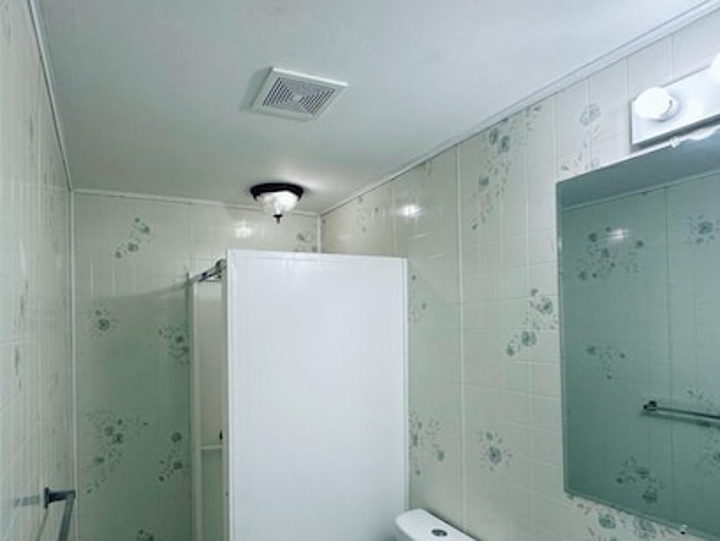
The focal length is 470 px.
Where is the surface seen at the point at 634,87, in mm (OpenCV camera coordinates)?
(667, -440, 1317)

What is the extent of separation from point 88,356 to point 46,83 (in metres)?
1.31

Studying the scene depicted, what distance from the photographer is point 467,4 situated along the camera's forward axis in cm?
112

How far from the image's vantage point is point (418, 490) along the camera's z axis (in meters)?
1.84

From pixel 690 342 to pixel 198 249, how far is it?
204 cm

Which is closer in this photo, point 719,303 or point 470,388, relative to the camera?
point 719,303

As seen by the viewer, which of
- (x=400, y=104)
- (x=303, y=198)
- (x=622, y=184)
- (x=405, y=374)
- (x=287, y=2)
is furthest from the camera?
(x=303, y=198)

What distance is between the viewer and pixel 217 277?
2.08 m

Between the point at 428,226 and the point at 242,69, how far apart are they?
941 millimetres

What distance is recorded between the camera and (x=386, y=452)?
186 cm

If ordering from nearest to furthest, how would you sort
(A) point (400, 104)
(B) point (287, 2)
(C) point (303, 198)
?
1. (B) point (287, 2)
2. (A) point (400, 104)
3. (C) point (303, 198)

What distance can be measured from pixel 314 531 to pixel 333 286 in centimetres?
93

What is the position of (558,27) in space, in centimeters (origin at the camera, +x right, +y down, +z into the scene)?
(45, -55, 123)

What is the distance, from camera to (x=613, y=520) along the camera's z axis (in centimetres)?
122

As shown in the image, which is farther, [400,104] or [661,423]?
[400,104]

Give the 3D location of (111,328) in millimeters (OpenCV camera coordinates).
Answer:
(-1204, 285, 2146)

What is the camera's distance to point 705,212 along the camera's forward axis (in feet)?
3.83

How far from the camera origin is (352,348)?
6.06 feet

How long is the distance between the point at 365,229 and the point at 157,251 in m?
1.04

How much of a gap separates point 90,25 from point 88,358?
1551 mm

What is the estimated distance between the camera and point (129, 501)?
2077 millimetres

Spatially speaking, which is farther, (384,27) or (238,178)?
(238,178)

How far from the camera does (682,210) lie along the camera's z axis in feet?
3.96
